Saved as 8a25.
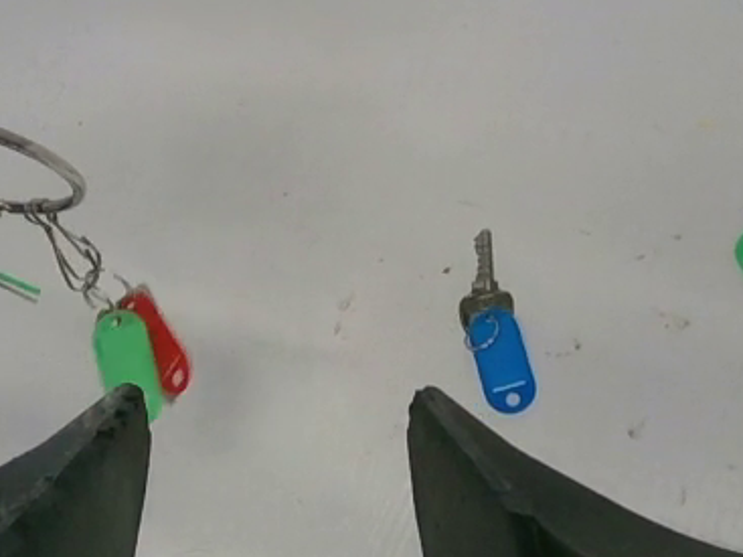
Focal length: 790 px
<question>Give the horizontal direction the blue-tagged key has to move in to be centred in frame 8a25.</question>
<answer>Left</answer>
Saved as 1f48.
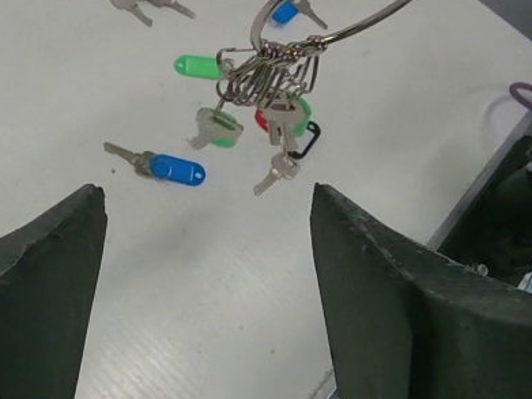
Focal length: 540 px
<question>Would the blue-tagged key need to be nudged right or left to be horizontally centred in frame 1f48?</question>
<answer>Right</answer>
